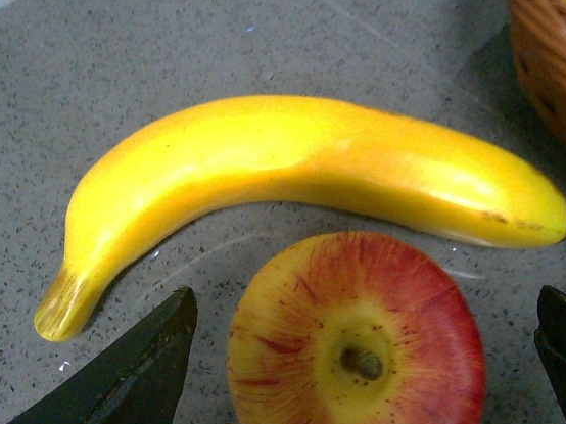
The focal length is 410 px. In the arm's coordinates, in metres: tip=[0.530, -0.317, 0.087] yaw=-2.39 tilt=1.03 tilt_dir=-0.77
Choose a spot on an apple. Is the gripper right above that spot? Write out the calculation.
Apple: pixel (355, 345)
Where the gripper would land: (358, 294)
Error right in the image ≈ -0.001 m
Error up in the image ≈ -0.014 m
Image right, in the arm's axes = (cos(yaw), sin(yaw)) = (cos(-2.39), sin(-2.39)) = (-0.731, -0.683)
Image up, in the arm's axes = (-sin(yaw), cos(yaw)) = (0.683, -0.731)
Move = error right * image right + error up * image up = -0.001 * (-0.731, -0.683) + (-0.014) * (0.683, -0.731) = (-0.009, 0.011) m
New position = tip + move = (0.530, -0.317) + (-0.009, 0.011) = (0.521, -0.306) m
Distance to move = sqrt((-0.009)^2 + 0.011^2) = 0.014 m
Lined up (within 0.02 m)? 0.014 < 0.02, so yes
